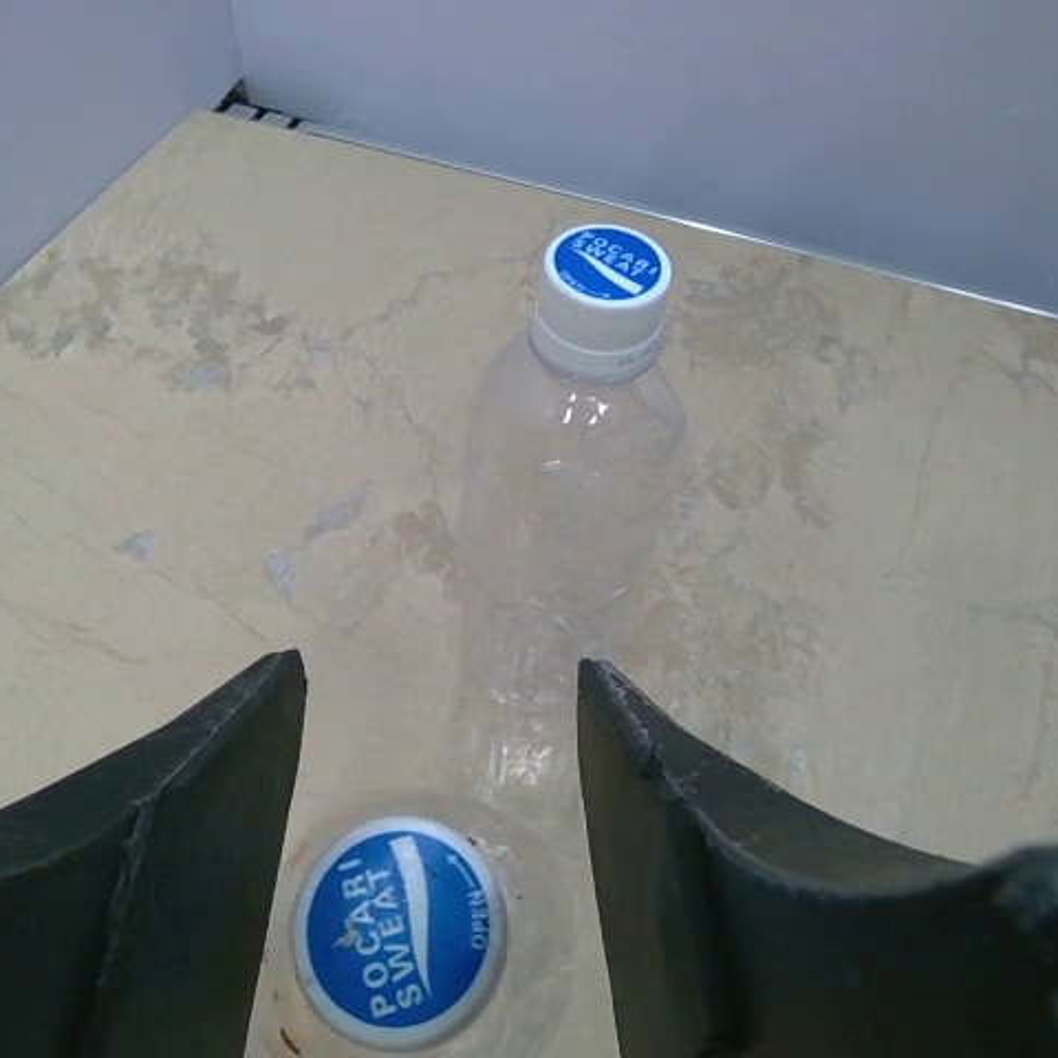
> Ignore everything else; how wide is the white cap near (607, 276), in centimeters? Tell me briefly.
Close to 2.8 cm.
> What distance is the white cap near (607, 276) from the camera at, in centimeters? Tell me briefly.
Approximately 19.1 cm.
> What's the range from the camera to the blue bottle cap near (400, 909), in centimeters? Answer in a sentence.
It's about 12.0 cm away.
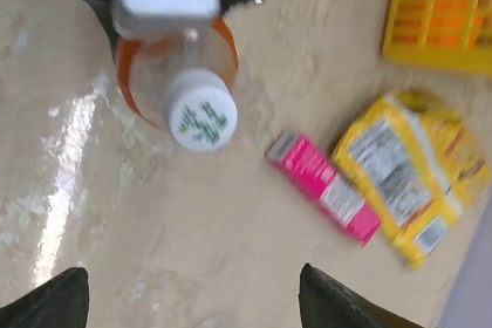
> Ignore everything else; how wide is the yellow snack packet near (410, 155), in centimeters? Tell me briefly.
Close to 14.4 cm.
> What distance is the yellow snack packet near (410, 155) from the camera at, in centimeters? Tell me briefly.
Approximately 50.9 cm.
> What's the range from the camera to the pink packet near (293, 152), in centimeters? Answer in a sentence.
It's about 45.4 cm away.
